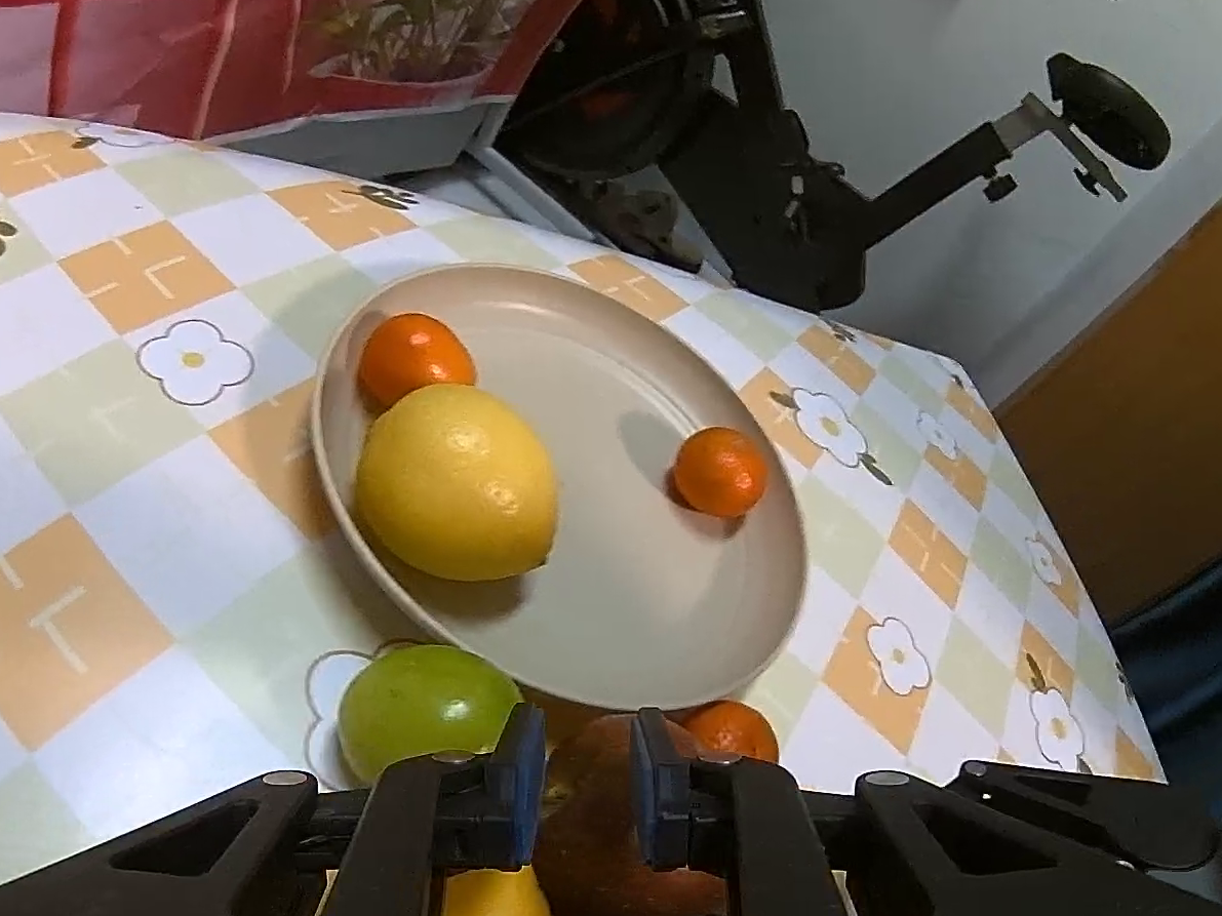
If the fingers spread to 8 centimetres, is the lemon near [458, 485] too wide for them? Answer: No
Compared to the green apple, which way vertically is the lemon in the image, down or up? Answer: up
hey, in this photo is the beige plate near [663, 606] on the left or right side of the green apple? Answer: right
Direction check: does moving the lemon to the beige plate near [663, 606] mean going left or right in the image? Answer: right
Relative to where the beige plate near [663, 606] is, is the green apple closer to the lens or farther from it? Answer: closer
